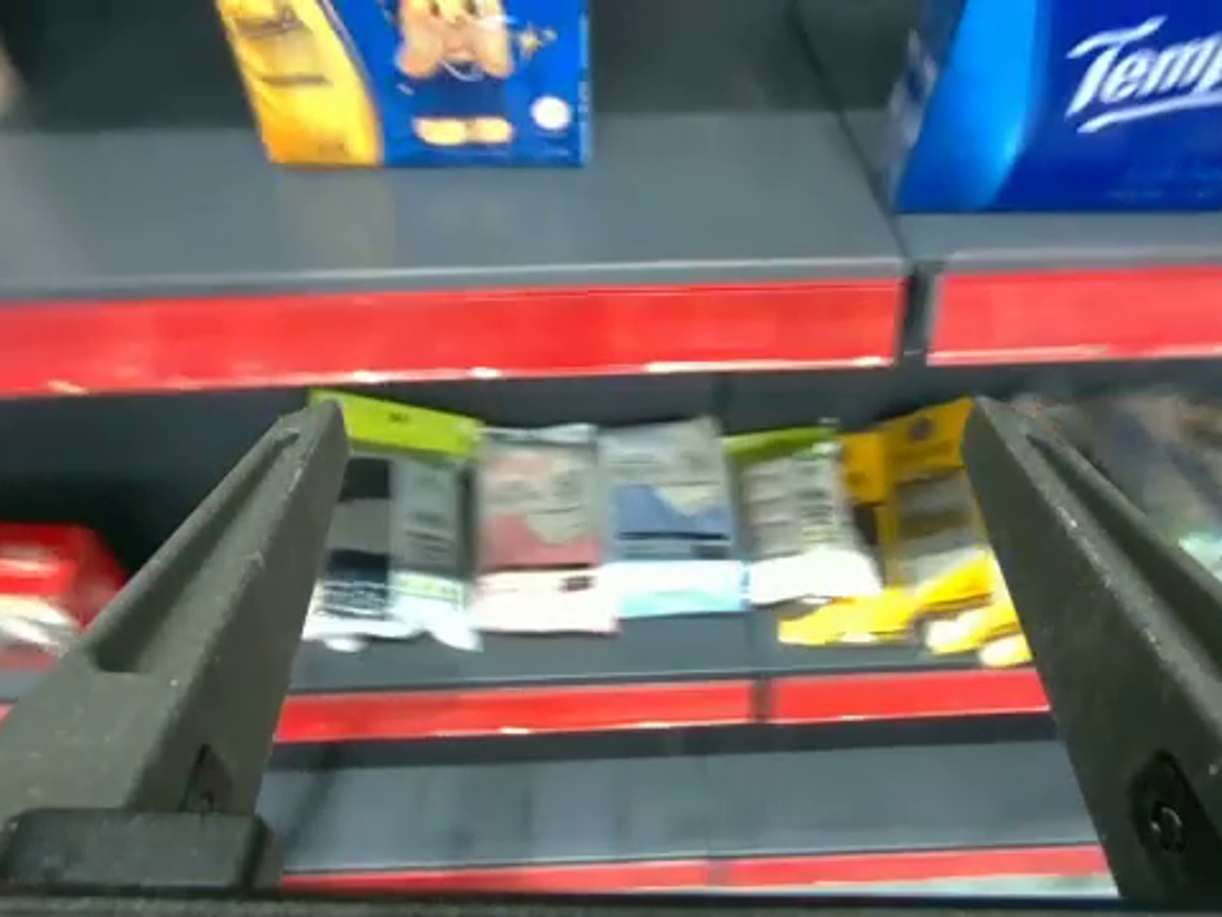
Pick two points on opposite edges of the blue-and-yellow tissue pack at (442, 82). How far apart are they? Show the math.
Physical size: about 16.2 cm
Edges: (245, 82), (586, 82)
Size in the image = 586 - 245 = 341 px
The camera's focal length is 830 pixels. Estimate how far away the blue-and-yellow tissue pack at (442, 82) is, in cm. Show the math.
Depth = focal length * physical size / size in the image = 830 * 16.2 / 341 = 39.4 cm
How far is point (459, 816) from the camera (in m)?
0.920
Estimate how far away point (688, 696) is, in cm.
73.0
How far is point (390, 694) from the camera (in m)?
0.707
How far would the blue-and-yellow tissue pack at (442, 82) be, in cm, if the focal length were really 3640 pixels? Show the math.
Depth = focal length * physical size / size in the image = 3640 * 16.2 / 341 = 172.9 cm
